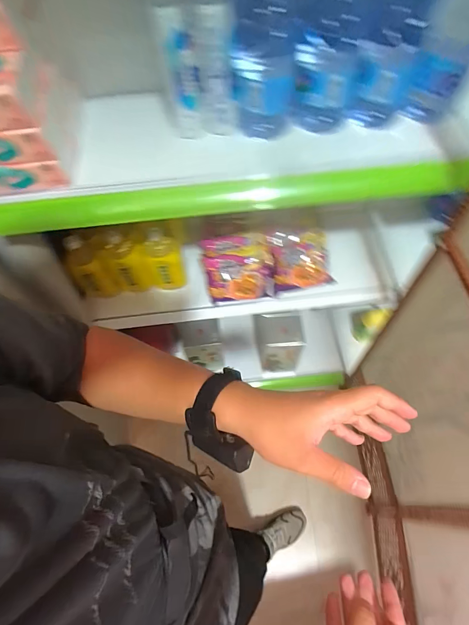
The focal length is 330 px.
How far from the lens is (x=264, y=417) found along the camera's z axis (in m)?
0.30

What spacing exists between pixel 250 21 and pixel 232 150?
20.0 cm

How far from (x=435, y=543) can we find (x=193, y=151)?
45.94 inches

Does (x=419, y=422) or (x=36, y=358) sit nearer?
(x=36, y=358)

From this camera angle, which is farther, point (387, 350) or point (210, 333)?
point (210, 333)

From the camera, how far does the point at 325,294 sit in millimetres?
934

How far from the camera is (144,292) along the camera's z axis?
0.96 meters

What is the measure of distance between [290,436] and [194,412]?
0.323 feet

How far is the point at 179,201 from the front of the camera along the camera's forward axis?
1.957 feet

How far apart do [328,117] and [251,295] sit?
17.75 inches

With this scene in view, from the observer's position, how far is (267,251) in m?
0.90

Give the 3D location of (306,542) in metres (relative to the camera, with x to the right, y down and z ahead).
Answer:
(0.300, 0.950, 1.275)

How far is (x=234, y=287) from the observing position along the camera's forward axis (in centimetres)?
90.5

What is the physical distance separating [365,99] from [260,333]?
2.635 feet

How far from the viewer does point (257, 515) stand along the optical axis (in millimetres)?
1307

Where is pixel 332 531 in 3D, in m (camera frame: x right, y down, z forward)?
(0.408, 0.906, 1.273)

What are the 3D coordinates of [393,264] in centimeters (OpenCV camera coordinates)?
(57.5, -16.7, 116.3)

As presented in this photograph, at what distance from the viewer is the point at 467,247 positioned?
1.776 feet

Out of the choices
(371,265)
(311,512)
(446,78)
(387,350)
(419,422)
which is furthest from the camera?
(311,512)

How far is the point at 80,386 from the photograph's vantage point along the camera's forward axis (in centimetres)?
38.4

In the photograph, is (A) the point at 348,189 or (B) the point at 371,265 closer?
(A) the point at 348,189

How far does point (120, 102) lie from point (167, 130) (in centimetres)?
14.0

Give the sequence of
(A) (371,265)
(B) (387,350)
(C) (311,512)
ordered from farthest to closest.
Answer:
(C) (311,512) → (A) (371,265) → (B) (387,350)
